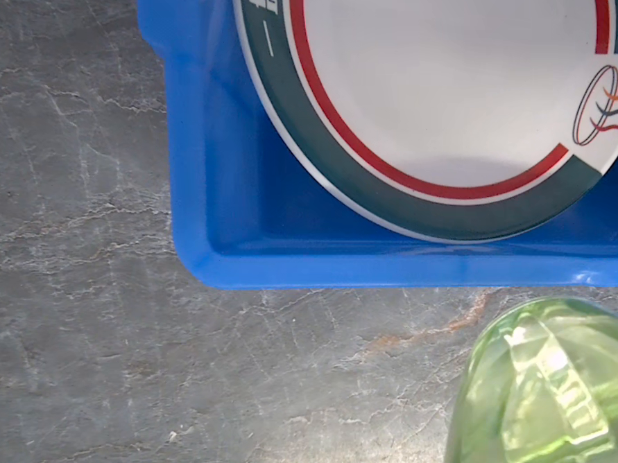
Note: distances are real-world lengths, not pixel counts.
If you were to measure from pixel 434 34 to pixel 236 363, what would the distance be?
19.9 cm

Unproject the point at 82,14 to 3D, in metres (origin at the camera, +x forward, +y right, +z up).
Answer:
(0.288, -0.108, 0.100)

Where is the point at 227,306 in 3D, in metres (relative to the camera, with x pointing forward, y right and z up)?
(0.285, -0.044, -0.041)

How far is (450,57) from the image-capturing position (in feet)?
0.769

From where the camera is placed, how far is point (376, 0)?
0.235 meters

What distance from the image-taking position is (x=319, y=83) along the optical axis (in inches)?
9.15

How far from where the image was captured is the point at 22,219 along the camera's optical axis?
0.292m

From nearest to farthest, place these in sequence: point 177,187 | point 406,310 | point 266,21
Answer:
point 177,187 < point 266,21 < point 406,310

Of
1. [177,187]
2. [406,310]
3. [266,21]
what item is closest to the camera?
[177,187]

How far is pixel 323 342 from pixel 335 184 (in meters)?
0.103

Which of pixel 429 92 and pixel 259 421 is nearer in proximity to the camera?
pixel 429 92

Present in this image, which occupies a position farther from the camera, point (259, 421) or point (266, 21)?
point (259, 421)

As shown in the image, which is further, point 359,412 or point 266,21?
point 359,412

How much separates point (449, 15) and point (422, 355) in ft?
0.578

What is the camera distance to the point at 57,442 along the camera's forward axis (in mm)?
293

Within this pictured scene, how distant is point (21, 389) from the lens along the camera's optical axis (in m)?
0.294

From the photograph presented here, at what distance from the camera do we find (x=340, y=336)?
281 millimetres

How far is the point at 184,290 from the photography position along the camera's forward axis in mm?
287

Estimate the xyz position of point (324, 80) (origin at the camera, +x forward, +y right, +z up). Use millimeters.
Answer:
(233, 10, 65)

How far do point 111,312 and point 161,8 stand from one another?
0.164 m

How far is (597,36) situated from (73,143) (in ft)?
0.908

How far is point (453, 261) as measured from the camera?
0.179 m

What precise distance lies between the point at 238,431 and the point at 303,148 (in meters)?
0.164
